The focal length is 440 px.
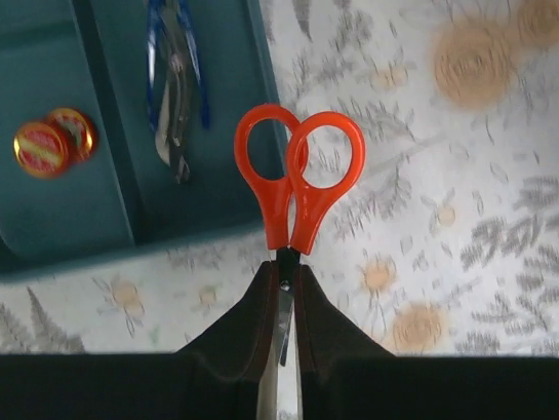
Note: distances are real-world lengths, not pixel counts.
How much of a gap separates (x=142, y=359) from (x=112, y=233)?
8.13 inches

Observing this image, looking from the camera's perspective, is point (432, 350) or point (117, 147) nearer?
point (117, 147)

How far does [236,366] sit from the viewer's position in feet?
0.218

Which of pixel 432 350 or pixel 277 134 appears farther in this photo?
pixel 432 350

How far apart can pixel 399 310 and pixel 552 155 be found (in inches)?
4.50

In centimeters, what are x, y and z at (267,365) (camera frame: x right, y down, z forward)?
(-0.2, 2.5, 7.2)

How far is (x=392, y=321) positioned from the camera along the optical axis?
0.236 metres

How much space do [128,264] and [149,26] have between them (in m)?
0.117

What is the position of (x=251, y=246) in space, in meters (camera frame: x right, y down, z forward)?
(-0.014, 0.019, 0.231)

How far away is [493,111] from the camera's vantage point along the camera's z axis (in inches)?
8.72

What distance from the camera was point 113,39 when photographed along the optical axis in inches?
8.41

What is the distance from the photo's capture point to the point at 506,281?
0.767ft

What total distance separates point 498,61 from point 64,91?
21.6cm

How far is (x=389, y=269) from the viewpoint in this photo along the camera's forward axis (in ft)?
0.762

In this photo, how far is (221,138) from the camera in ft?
0.723

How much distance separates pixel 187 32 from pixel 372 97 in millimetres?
95

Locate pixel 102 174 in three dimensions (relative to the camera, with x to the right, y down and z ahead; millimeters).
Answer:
(-88, -18, 222)

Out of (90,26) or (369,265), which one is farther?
(369,265)

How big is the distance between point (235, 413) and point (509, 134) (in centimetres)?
22.3

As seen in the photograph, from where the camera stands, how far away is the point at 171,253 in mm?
230

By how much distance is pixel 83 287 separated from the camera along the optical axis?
0.232 metres
